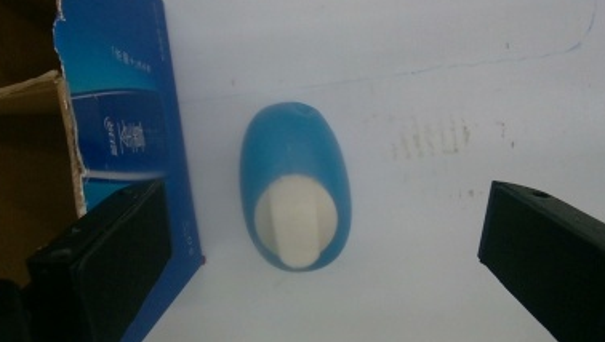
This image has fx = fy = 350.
What's the camera's distance to point (21, 151)? Answer: around 23.4 cm
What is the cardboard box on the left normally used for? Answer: It is normally used for holding, storing or shipping things.
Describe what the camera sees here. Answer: A smooth blue oval object with a round white part at one end lies on a white surface with some marks on it. Part of an open blue cardboard box is on the left. Black gripper fingers reach in from both sides.
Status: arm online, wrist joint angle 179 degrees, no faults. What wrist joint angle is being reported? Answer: The reported wrist joint angle is 179 degrees.
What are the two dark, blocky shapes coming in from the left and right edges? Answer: They are the fingers of the gripper.
How far from the camera would you say the open cardboard box at (130, 128) is? Answer: around 20.9 cm
